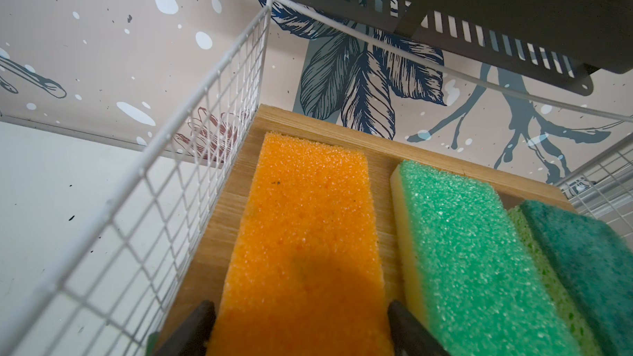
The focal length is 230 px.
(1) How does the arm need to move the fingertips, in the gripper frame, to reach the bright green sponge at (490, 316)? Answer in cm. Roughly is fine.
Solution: Right 9 centimetres, down 1 centimetre and forward 1 centimetre.
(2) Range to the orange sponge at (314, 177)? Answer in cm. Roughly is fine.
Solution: Roughly 13 centimetres.
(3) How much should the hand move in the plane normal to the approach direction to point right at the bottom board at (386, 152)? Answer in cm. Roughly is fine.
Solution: Right 8 centimetres and up 1 centimetre.
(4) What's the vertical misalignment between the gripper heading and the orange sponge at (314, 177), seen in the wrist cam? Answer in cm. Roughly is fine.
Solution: Up 3 centimetres.
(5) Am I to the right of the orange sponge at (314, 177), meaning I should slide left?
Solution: Nope.
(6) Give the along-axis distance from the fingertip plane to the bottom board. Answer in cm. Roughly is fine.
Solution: Roughly 12 centimetres.
